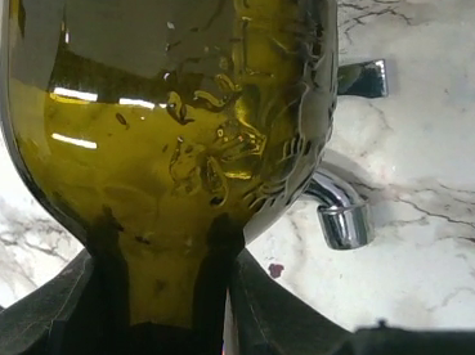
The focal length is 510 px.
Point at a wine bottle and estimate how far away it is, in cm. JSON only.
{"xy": [166, 79], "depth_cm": 8.2}
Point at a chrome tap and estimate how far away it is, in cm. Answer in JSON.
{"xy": [344, 211], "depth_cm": 21.3}
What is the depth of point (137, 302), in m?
0.099
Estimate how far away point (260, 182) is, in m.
0.091
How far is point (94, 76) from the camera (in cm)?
8.2
